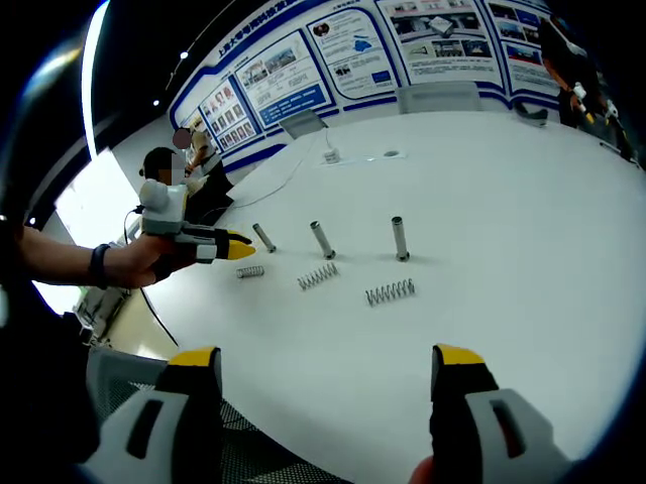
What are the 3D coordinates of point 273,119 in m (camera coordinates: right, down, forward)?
(-0.707, -1.713, 2.366)

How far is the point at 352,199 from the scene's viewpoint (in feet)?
1.29

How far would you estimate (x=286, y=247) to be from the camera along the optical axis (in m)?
0.36

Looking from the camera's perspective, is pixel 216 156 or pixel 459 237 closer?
pixel 459 237

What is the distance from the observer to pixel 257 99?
2179 millimetres

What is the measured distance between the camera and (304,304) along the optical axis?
0.840 feet

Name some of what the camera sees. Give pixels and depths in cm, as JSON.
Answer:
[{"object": "metal pins", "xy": [399, 238], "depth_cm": 22.6}]

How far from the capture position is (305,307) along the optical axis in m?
0.25

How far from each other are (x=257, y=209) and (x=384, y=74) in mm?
1957

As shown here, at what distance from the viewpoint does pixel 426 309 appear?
19.1 cm

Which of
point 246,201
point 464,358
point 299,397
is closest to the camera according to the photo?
point 464,358

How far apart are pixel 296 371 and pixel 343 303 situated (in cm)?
9.3

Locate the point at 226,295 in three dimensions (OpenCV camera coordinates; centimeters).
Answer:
(-16.8, 7.8, 32.4)

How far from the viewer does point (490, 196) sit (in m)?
0.26

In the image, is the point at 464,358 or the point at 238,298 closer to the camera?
the point at 464,358

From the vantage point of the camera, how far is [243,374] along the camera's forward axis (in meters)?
0.21

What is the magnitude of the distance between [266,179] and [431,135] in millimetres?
570

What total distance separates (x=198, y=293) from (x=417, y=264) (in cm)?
39.0
